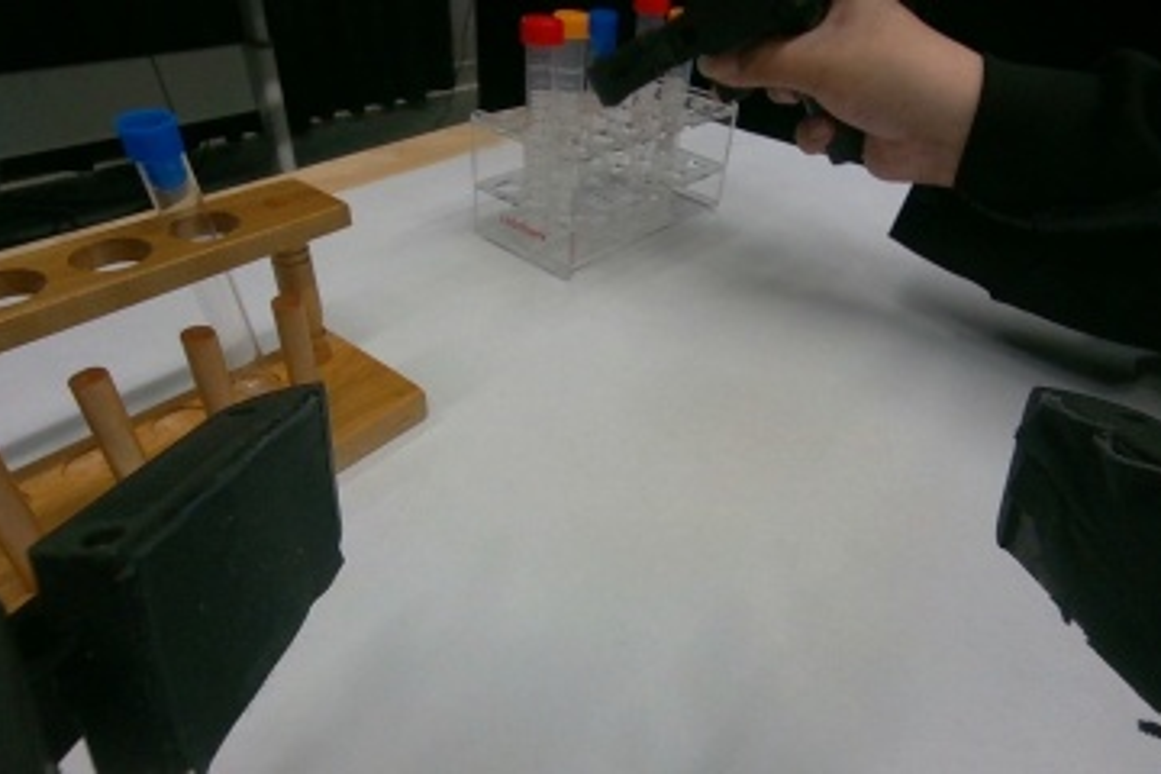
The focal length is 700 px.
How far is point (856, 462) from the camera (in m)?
0.294
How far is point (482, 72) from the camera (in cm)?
151.0
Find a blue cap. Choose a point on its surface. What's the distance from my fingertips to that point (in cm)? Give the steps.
Where the fingertips would meet: at (662, 434), depth ≈ 11.4 cm
Blue cap: at (149, 130), depth ≈ 20.5 cm
Ahead = object depth − fingertip depth = 20.5 − 11.4 = 9.1 cm
Right of the fingertips ≈ -14.3 cm
Down from the fingertips ≈ -8.3 cm
Total distance = √(ahead² + right² + down²) = √(9.1² + (-14.3)² + (-8.3)²) = 18.9 cm
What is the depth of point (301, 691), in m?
0.199
